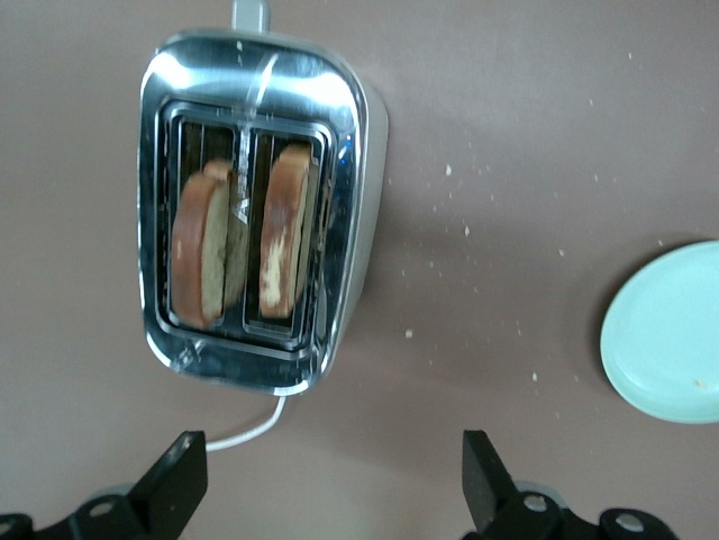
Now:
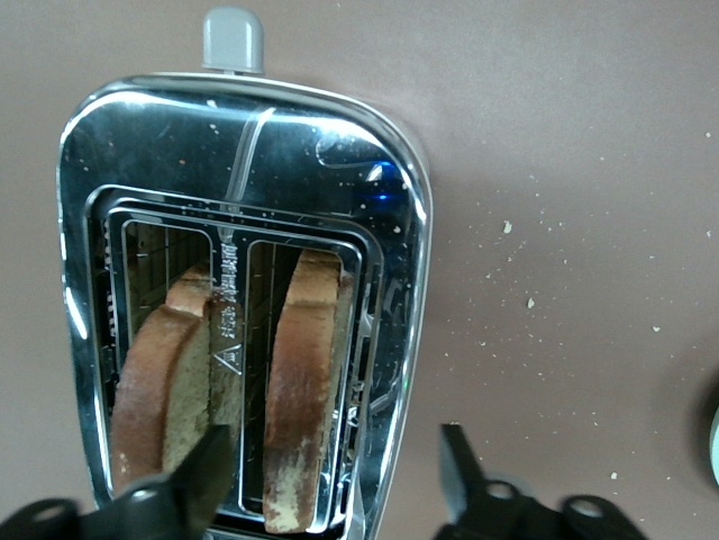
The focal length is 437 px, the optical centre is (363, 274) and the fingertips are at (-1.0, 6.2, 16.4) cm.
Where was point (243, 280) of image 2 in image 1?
[252, 161]
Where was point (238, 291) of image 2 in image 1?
[249, 167]
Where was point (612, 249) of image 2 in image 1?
[527, 189]
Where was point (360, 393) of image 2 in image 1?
[323, 235]
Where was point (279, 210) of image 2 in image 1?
[276, 113]
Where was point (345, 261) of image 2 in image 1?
[314, 149]
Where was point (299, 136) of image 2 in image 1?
[291, 68]
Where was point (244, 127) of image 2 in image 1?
[258, 61]
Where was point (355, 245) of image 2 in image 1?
[321, 138]
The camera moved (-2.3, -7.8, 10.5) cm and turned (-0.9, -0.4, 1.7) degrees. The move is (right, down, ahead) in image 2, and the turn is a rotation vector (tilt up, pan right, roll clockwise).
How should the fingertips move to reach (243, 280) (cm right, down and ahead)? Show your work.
Match in image 1: (252, 161)
Lens distortion: small
With the camera's turn undone = (252, 161) rotated by (0.9, 0.4, -1.7) degrees = (251, 157)
Shift in y = 157 − 280 = -123 px
Pixels from centre = 157 − 274 = -117 px
Depth = (focal length × move down − pixels from centre × move ahead) / shift = (437 × (-7.8) − (-117) × 10.5) / (-123) = (-3408.6 − (-1228.5)) / (-123) = -2180.1 / (-123) = 17.7 cm
Right of the camera = (x − centre x) × depth / focal length = (243 − 363) × 17.7 / 437 = -4.9 cm
Down from the camera = (y − centre y) × depth / focal length = (280 − 274) × 17.7 / 437 = 0.2 cm
Offset = (right, down, depth) − fingertips = (-4.9, 0.2, 17.7) − (-1.0, 6.2, 16.4) = (-3.9, -6.0, 1.3) cm
Would the fingertips close on that exact spot? no
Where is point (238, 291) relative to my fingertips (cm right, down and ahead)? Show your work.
Match in image 1: (249, 167)
Lens distortion: small
With the camera's turn undone = (249, 167) rotated by (0.9, 0.4, -1.7) degrees = (249, 163)
Shift in y = 163 − 291 = -128 px
Pixels from centre = 163 − 274 = -111 px
Depth = (focal length × move down − pixels from centre × move ahead) / shift = (437 × (-7.8) − (-111) × 10.5) / (-128) = (-3408.6 − (-1165.5)) / (-128) = -2243.1 / (-128) = 17.5 cm
Right of the camera = (x − centre x) × depth / focal length = (238 − 363) × 17.5 / 437 = -5.0 cm
Down from the camera = (y − centre y) × depth / focal length = (291 − 274) × 17.5 / 437 = 0.7 cm
Offset = (right, down, depth) − fingertips = (-5.0, 0.7, 17.5) − (-1.0, 6.2, 16.4) = (-4.0, -5.5, 1.1) cm
Would the fingertips close on that exact spot? no
